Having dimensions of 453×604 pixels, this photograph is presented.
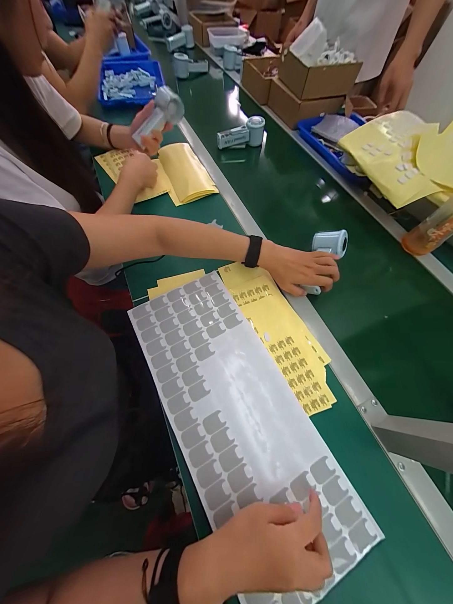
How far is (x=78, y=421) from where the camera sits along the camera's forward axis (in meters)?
0.22

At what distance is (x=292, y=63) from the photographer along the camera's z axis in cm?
63.9

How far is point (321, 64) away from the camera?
1.870 feet

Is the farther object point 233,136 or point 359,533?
point 233,136

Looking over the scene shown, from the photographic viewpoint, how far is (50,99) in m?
0.46

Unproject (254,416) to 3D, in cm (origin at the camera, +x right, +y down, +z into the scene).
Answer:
(4.5, 18.3, 31.6)

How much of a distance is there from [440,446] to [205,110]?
1413mm

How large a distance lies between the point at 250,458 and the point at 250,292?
281mm

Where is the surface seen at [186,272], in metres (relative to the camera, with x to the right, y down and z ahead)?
(-0.089, -0.066, 0.437)

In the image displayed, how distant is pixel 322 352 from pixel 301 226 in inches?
41.84

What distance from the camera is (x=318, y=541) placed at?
232 millimetres

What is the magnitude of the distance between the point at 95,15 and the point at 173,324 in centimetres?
95.0

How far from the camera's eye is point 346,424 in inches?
12.88

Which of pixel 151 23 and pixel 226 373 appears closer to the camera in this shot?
pixel 226 373

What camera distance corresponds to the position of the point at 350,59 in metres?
0.58

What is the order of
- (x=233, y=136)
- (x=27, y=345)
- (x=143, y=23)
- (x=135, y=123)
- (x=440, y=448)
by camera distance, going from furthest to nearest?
(x=143, y=23) > (x=233, y=136) > (x=135, y=123) > (x=440, y=448) > (x=27, y=345)

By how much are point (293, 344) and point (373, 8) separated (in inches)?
46.42

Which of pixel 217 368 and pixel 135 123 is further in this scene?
pixel 135 123

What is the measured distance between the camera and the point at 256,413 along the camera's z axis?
0.32 metres

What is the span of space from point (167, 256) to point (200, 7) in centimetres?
155.0

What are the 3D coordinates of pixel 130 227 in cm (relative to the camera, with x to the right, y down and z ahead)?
(-15.0, -11.6, 30.7)

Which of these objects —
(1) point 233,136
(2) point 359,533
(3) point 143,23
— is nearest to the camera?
(2) point 359,533

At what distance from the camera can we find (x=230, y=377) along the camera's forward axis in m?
0.34
